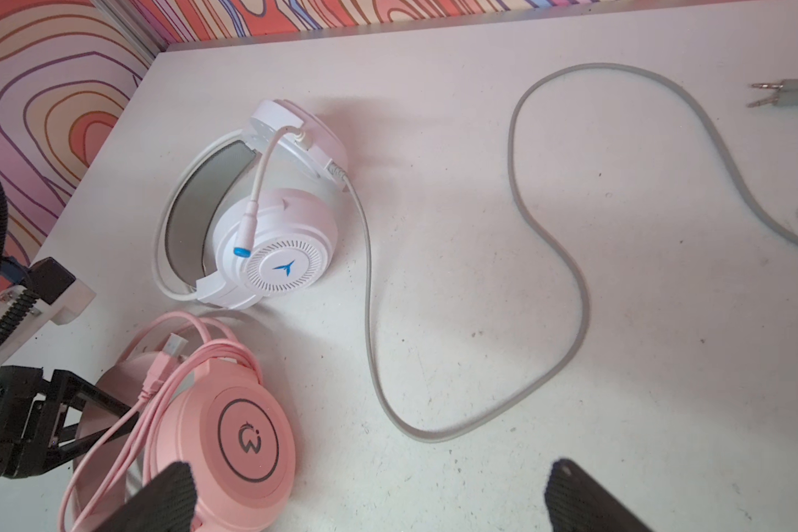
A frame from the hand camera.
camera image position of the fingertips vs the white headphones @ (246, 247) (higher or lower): lower
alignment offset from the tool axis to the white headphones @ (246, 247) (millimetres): 66 to the left / 5 up
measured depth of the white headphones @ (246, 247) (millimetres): 206
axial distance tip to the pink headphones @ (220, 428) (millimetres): 106
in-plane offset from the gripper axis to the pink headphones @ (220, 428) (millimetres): 91 to the left / 101 down
